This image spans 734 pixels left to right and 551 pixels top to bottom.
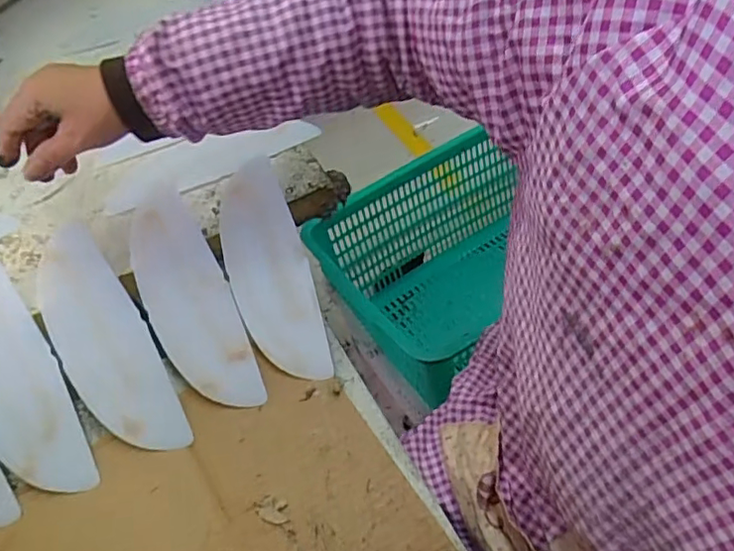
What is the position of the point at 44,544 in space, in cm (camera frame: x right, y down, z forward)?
(-25.0, 20.8, 45.3)

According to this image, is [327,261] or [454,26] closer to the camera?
[454,26]

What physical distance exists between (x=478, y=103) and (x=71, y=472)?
423 millimetres

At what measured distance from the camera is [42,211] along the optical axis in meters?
0.583

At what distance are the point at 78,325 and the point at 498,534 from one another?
1.310 feet

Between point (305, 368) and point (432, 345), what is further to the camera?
point (432, 345)

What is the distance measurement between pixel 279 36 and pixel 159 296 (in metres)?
0.243

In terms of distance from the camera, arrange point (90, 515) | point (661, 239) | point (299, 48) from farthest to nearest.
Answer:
1. point (90, 515)
2. point (299, 48)
3. point (661, 239)

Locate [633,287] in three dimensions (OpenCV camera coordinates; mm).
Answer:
(115, 5, 253)

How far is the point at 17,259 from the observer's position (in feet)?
1.795

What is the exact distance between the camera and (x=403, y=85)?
457 millimetres

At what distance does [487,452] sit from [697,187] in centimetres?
35.4

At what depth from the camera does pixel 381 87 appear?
1.510ft

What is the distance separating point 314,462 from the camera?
0.472 meters

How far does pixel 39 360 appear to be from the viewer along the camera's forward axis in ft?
1.636

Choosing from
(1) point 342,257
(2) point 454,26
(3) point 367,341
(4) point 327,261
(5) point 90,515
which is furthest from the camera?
(1) point 342,257

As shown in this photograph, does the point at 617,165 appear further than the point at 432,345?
No

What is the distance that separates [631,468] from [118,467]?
396 mm

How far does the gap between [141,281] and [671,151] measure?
0.440 meters

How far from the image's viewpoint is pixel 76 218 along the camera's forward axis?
22.78 inches

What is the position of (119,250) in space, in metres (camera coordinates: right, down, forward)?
(-0.228, -0.023, 0.541)

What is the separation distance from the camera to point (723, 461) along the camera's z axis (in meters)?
0.233

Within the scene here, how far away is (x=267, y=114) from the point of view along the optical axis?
46.1cm
